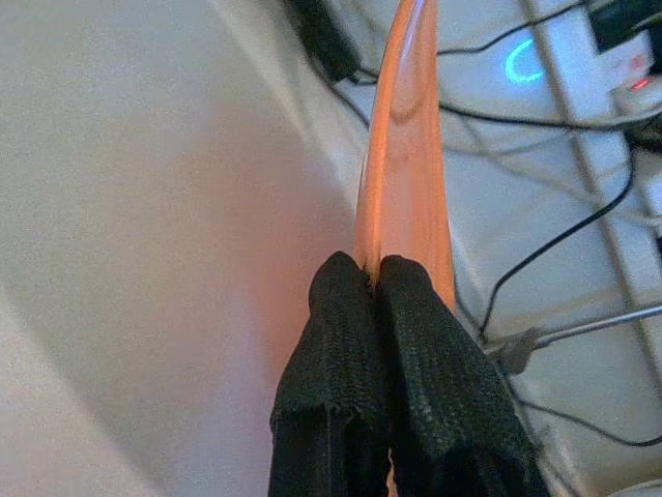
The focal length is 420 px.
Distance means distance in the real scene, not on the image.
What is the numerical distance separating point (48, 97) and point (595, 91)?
47.3 centimetres

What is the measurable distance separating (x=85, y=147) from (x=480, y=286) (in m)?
0.52

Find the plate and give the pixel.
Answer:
(409,155)

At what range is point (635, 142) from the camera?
43.2cm

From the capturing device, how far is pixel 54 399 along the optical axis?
0.335 ft

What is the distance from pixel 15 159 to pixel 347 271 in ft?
0.34

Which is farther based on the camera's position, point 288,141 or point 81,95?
point 288,141

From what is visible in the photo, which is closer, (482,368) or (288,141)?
(482,368)

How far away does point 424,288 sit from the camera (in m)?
0.08

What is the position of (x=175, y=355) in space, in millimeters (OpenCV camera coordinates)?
(-51, 35, 136)

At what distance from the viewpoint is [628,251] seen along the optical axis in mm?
489

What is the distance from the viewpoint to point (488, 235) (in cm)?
53.0

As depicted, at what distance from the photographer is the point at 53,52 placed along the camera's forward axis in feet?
0.47

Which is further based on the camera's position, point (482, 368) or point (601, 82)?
point (601, 82)

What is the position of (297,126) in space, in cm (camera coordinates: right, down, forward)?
(-2.4, -9.0, 30.8)

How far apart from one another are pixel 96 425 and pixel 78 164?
0.263ft

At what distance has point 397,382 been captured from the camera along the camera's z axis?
6.4 cm

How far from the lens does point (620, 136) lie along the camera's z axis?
43.1 cm
